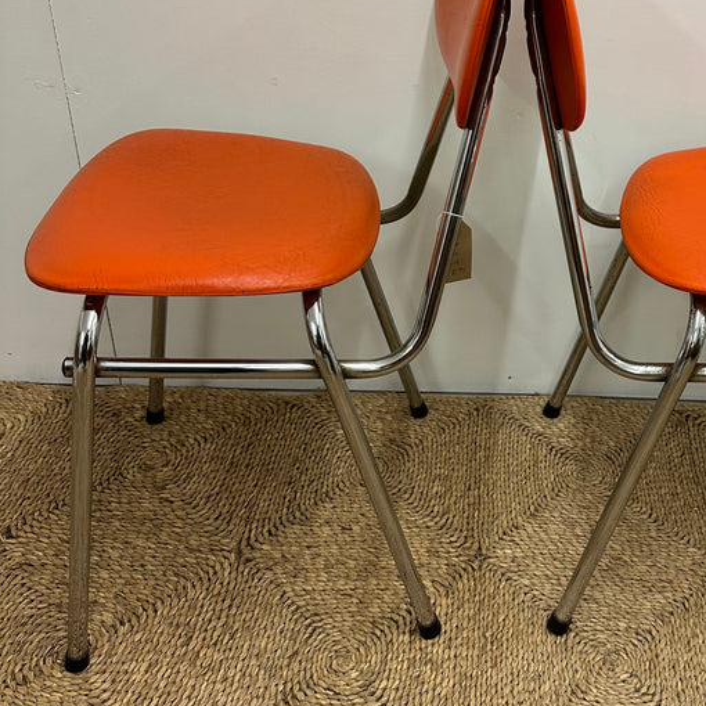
Measure the width of the chrome chair leg at pixel (80,482) from the image. Answer: I'd estimate 0.02 m.
Can you estimate how long the orange vinyl seat cushion at pixel (208,219) is? Answer: Roughly 0.38 m.
real length of the chrome chair leg at pixel (80,482)? Answer: Around 0.40 m long.
